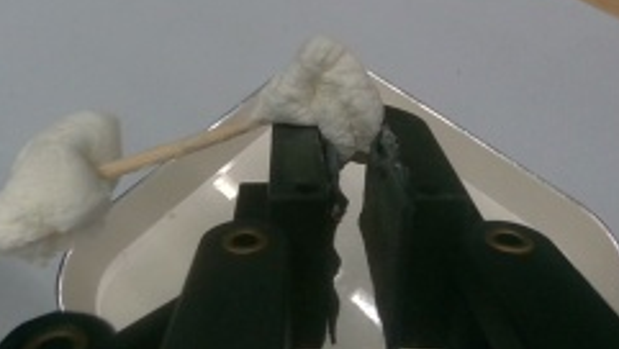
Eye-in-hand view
- the spot at pixel (237, 32) depth (inches): 10.6
- the spot at pixel (507, 162) depth (inches): 8.3
- the spot at pixel (517, 21) depth (inches): 11.2
- the spot at pixel (337, 101) depth (inches): 3.8
